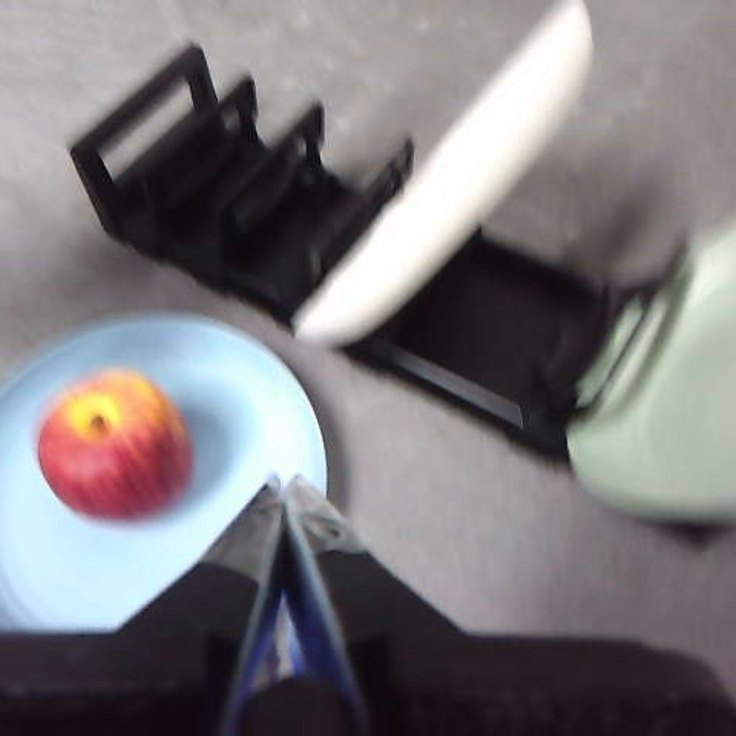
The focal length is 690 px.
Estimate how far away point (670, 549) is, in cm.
33.6
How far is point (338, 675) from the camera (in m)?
0.079
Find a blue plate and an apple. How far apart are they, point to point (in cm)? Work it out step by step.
Blue plate: at (22, 563), depth: about 35.4 cm
Apple: at (114, 440), depth: about 31.6 cm
Gap in the image plane: about 8.7 cm
Depth gap = 35.4 - 31.6 = 3.8 cm
Straight-line distance = sqrt(gap in the image plane^2 + depth gap^2) = sqrt(8.7^2 + 3.8^2) = 9.5 cm
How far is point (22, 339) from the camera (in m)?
0.436
